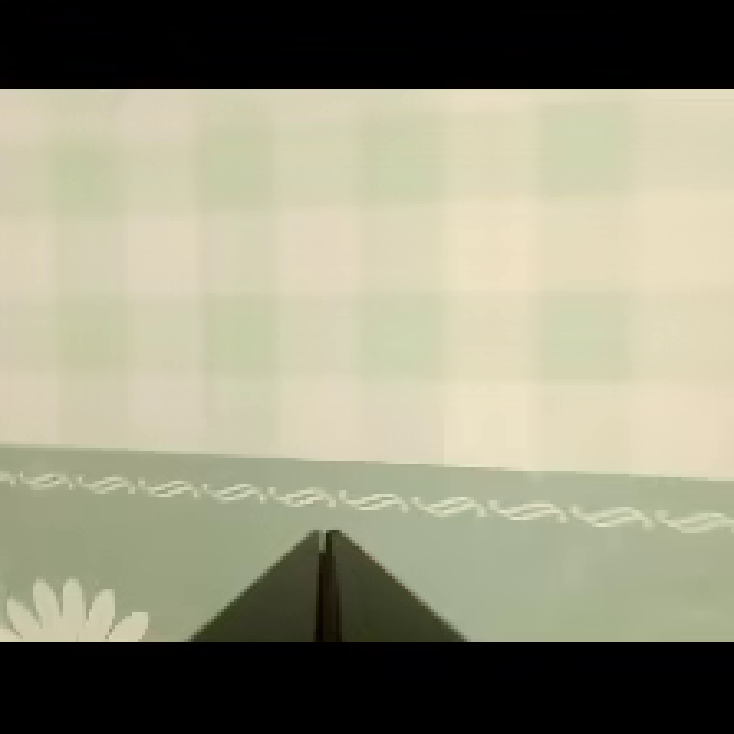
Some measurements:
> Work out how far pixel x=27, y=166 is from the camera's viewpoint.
The camera is 15.7in from pixel x=27, y=166.
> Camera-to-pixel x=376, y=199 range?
14.4in or so.
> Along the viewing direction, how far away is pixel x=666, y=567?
The depth is 13.8in.
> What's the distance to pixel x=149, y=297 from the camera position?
The camera is 15.4in from pixel x=149, y=297.
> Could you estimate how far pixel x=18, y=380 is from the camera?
16.0in from the camera.
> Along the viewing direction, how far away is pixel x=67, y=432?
15.9in, roughly.
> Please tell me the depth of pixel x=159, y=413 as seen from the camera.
Estimated at 15.5in.
